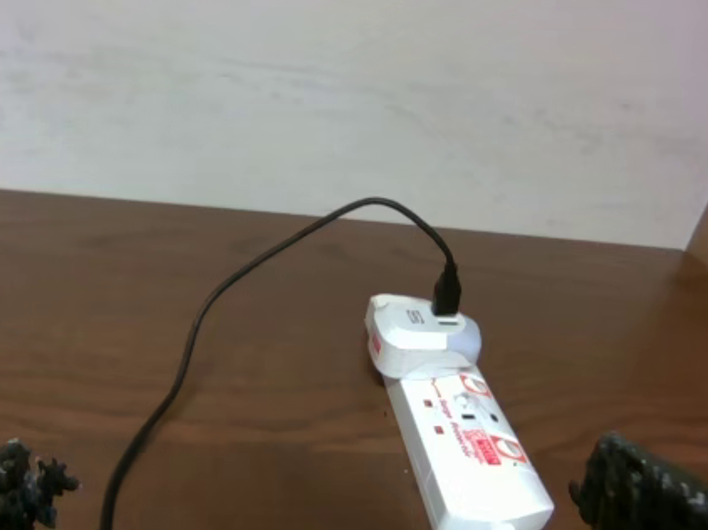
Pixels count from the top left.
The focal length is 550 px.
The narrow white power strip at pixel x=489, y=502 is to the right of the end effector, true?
Yes
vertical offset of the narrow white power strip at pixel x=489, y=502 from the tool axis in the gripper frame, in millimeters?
down: 137
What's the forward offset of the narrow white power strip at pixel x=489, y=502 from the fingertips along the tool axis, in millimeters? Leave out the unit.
135
